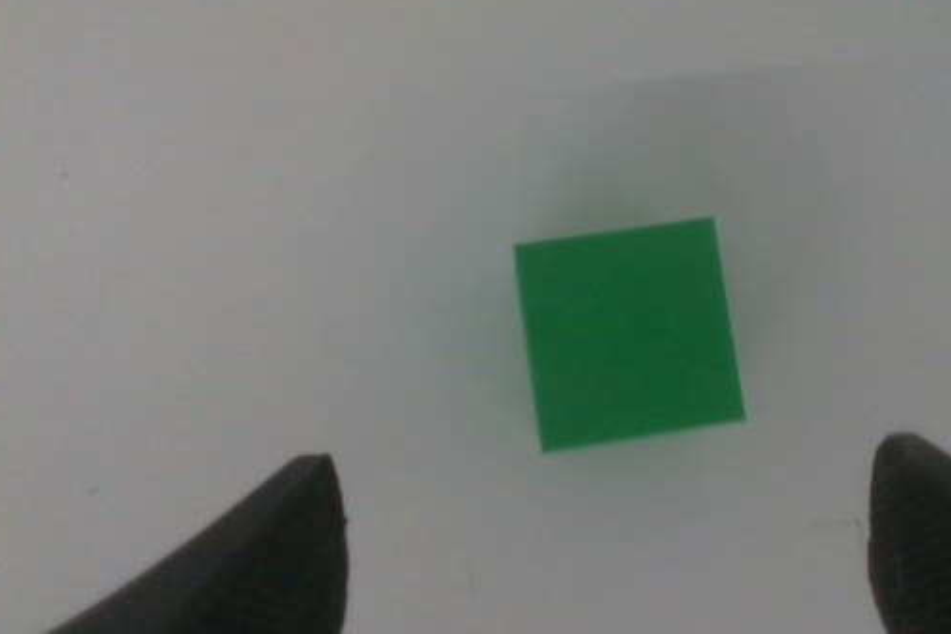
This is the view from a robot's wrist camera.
The fingertips would draw level with the green cube after a forward move of 9 centimeters.
